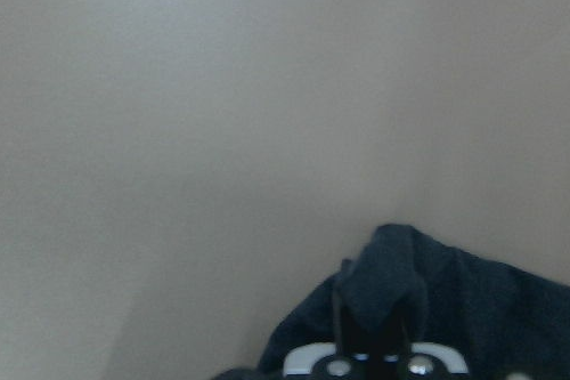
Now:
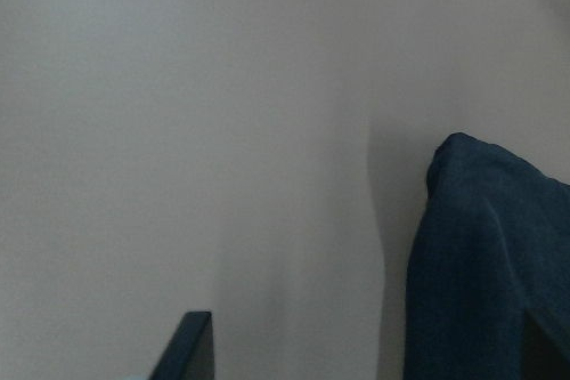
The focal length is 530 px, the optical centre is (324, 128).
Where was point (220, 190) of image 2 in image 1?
[243, 47]
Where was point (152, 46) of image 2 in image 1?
out of view
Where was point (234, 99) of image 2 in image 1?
out of view
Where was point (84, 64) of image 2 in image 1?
out of view
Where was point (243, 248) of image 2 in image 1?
[253, 113]
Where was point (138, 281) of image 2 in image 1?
[121, 111]
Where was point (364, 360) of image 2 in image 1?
hidden
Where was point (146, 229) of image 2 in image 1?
[147, 62]
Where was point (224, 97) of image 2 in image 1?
out of view
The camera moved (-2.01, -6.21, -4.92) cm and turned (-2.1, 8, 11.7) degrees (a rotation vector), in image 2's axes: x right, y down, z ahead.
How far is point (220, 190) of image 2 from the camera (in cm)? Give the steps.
Same point in image 1: (243, 47)
Lens distortion: small
Corrected for the turn = (243, 47) rotated by (2.1, -8, -11.7) degrees = (147, 51)
Shift in y = 51 - 190 = -139 px
Pixels from centre = 51 - 128 = -77 px
Depth = (focal length * move down - pixels from centre * move ahead) / shift = (530 * (-6.21) - (-77) * (-4.92)) / (-139) = (-3291.3 - 378.84) / (-139) = -3670.14 / (-139) = 26.4 cm
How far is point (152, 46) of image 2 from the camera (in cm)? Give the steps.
Same point in image 1: out of view, so can't triangulate
Depth by eye ≈ 28.9 cm
